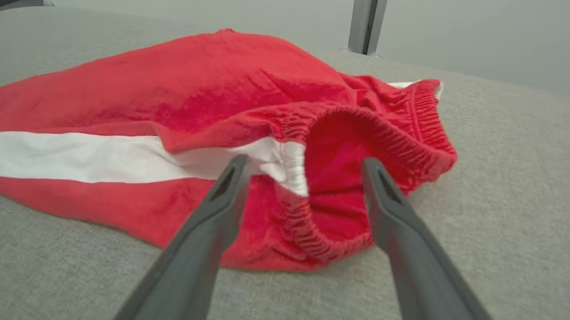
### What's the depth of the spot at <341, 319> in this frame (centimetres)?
around 12.3 cm

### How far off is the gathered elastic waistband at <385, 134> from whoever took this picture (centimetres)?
around 12.7 cm

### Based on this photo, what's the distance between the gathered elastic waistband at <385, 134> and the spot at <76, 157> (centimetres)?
around 17.8 cm

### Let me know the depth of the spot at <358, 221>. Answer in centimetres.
around 14.4 cm

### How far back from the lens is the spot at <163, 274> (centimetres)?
around 6.4 cm

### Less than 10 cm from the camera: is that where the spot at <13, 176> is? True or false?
false

